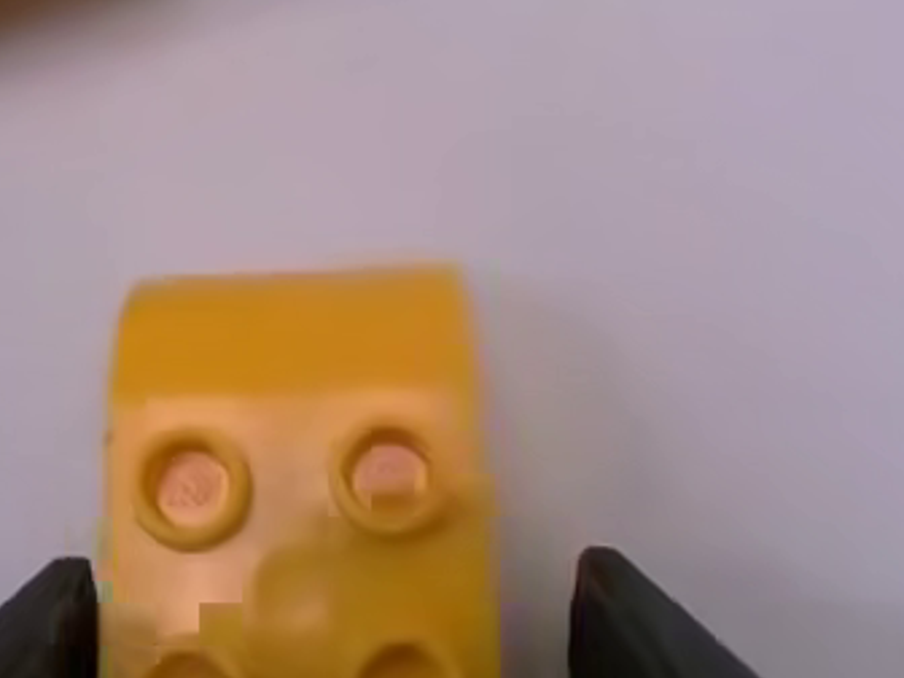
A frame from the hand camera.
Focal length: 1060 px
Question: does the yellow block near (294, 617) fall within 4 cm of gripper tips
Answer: Yes

